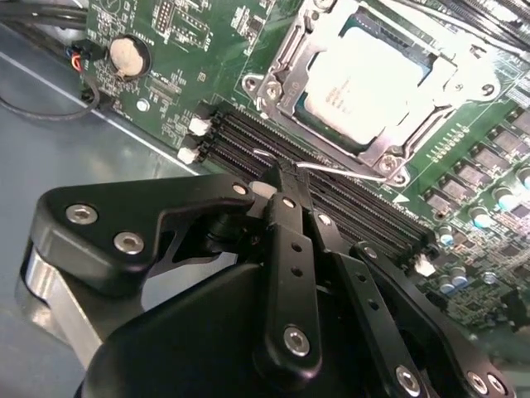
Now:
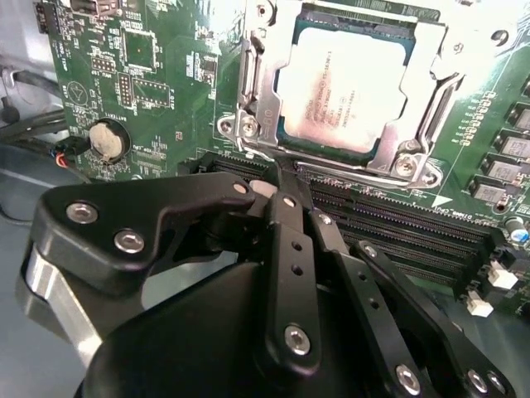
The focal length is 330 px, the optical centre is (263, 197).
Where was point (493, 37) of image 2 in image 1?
[483, 88]
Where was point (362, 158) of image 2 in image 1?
[355, 147]
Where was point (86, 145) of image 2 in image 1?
[101, 54]
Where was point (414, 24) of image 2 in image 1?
[435, 56]
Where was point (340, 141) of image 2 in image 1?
[345, 128]
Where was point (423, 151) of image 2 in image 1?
[404, 156]
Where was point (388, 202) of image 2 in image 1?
[362, 189]
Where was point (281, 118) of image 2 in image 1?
[305, 93]
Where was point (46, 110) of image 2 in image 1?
[60, 2]
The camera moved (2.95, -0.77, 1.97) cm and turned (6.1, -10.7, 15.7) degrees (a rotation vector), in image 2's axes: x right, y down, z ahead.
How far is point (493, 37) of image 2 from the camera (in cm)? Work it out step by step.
Same point in image 1: (483, 88)
Lens distortion: small
With the camera's turn undone = (483, 88) rotated by (-6.1, 10.7, -15.7) degrees = (533, 43)
Disparity in x = 533 - 493 = 40 px
Pixels from centre = 533 - 263 = 270 px
Depth = (focal length × move right - pixels from centre × move ahead) / disparity = (330 × 2.95 - 270 × 1.97) / 40 = (973.5 - 531.9) / 40 = 441.6 / 40 = 11.0 cm
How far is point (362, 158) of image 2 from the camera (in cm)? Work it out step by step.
Same point in image 1: (355, 147)
Lens distortion: small
With the camera's turn undone = (355, 147) rotated by (-6.1, 10.7, -15.7) degrees = (410, 147)
Disparity in x = 410 - 362 = 48 px
Pixels from centre = 410 - 263 = 147 px
Depth = (focal length × move right - pixels from centre × move ahead) / disparity = (330 × 2.95 - 147 × 1.97) / 48 = (973.5 - 289.59) / 48 = 683.91 / 48 = 14.2 cm
